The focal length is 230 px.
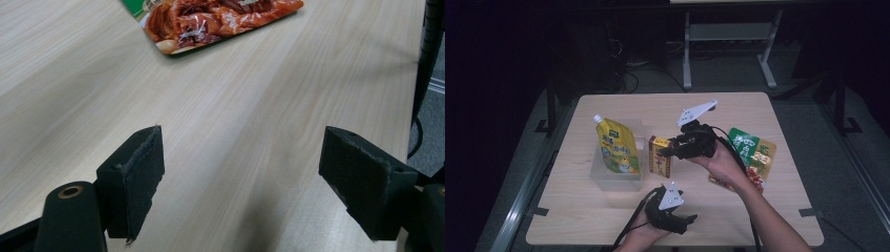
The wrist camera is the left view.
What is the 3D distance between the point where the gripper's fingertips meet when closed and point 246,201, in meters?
0.044

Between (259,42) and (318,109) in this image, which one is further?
(259,42)

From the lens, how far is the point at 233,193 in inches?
5.44

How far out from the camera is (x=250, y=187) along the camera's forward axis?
14.0 centimetres

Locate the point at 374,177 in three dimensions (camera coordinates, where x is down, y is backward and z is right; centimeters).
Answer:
(1.6, -7.0, 4.7)

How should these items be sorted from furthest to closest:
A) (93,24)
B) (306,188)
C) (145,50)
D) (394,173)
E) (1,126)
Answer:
(93,24) > (145,50) > (1,126) > (306,188) > (394,173)

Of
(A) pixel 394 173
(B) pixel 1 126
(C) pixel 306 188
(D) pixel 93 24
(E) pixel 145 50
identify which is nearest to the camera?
(A) pixel 394 173

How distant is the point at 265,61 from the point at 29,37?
0.234 metres

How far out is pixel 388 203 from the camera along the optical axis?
67 mm

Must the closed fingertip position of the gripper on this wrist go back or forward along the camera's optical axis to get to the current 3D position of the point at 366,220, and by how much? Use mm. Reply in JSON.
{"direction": "back", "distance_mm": 39}

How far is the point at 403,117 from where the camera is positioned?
0.168m

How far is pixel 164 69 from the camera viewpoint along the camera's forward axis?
7.77 inches

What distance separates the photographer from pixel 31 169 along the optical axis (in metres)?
0.148

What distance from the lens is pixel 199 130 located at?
0.163 meters

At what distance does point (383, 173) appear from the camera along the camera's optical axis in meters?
0.067

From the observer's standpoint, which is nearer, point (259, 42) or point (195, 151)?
point (195, 151)

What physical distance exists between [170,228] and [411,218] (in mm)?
109

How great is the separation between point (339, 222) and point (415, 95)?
0.458 feet

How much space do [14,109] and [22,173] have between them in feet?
0.202

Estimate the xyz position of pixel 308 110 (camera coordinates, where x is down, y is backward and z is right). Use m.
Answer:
(-0.012, -0.172, 0.065)

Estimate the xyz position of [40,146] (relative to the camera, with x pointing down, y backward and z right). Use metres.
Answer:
(0.014, -0.157, -0.127)

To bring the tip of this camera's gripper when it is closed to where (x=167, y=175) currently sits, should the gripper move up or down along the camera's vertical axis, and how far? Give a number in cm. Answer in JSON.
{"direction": "down", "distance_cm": 2.4}

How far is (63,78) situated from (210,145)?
14.3 centimetres

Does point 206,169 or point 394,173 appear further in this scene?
point 206,169

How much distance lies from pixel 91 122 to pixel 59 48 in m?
0.103

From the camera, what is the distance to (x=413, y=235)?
0.064m

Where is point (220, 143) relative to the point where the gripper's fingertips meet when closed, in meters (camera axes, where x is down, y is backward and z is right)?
(0.004, -0.044, -0.011)
